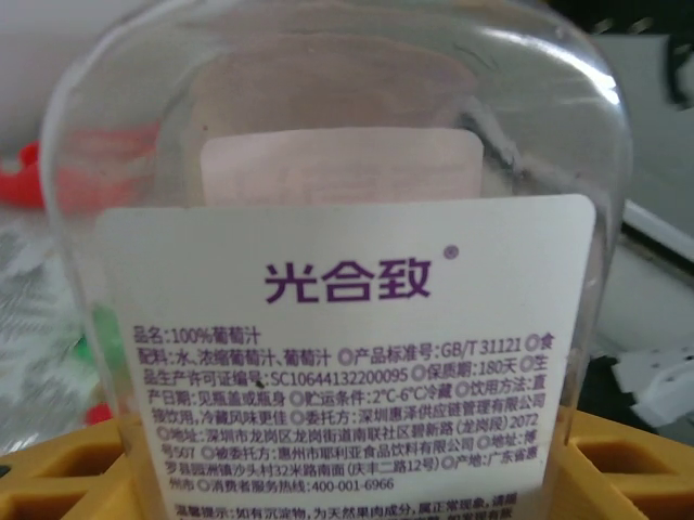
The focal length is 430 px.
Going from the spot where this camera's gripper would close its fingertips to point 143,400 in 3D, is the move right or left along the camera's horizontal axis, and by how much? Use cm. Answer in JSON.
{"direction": "left", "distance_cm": 2.8}

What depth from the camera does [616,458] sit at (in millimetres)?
71

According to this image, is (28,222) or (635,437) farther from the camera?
(28,222)

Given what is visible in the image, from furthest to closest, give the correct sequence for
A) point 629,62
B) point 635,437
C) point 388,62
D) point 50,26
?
point 629,62 > point 50,26 > point 635,437 > point 388,62

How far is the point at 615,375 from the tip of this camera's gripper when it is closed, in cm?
44.4

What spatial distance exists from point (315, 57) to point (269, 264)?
23 millimetres

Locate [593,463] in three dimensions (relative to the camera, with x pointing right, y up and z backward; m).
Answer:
(0.042, -0.034, -0.070)

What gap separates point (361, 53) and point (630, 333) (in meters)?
0.950

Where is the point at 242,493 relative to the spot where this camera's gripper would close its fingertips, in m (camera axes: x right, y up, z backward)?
(-0.016, 0.002, 0.034)

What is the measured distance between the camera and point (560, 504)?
0.213 ft

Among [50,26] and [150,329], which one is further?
[50,26]

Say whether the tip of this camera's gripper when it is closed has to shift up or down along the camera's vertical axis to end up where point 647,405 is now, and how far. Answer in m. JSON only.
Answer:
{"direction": "down", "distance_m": 0.105}

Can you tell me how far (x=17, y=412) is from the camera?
13.94 inches

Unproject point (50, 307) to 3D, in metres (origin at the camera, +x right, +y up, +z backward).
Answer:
(-0.295, -0.048, -0.428)

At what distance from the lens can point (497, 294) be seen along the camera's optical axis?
53 millimetres

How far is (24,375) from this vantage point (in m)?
0.376

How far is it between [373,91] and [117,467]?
0.065m

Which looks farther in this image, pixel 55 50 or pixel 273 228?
pixel 55 50

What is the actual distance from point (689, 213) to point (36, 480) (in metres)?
0.850

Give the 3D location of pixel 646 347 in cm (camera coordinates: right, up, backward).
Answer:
(57.9, -16.6, -80.3)

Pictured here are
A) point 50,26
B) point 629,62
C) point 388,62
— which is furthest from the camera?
point 629,62

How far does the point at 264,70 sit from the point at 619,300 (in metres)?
0.914

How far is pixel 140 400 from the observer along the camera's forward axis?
0.056 meters

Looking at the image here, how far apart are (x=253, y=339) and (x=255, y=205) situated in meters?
0.017

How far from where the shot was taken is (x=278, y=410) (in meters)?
0.056

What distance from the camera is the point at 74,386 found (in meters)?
0.385

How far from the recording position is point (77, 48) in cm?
60.3
